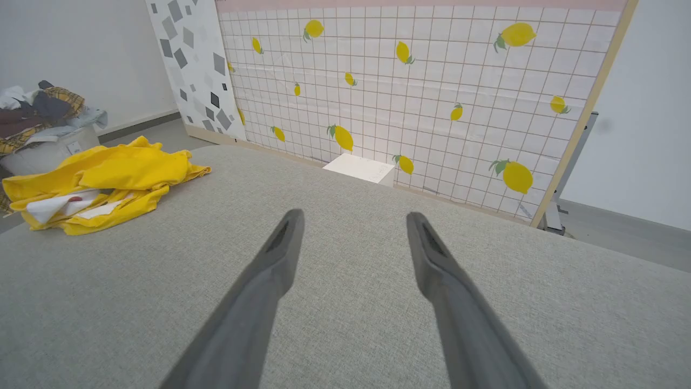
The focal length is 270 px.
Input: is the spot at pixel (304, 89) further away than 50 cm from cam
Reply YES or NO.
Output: YES
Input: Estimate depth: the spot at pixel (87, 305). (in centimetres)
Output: About 24.5 cm
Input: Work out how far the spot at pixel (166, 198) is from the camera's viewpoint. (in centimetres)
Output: About 39.3 cm
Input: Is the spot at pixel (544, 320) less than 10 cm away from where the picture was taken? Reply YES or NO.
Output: NO
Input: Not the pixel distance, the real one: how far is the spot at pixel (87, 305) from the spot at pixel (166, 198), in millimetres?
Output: About 180 mm
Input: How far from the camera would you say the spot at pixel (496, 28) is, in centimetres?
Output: About 63.1 cm
